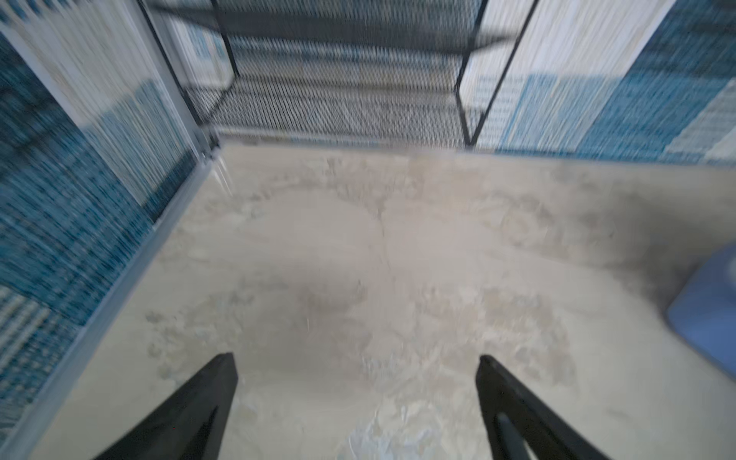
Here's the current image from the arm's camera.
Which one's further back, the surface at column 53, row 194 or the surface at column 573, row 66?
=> The surface at column 573, row 66
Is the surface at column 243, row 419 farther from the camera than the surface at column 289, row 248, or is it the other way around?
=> The surface at column 289, row 248
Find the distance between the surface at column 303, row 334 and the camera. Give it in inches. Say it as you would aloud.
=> Nine inches
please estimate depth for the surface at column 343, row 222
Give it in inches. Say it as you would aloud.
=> Thirteen inches
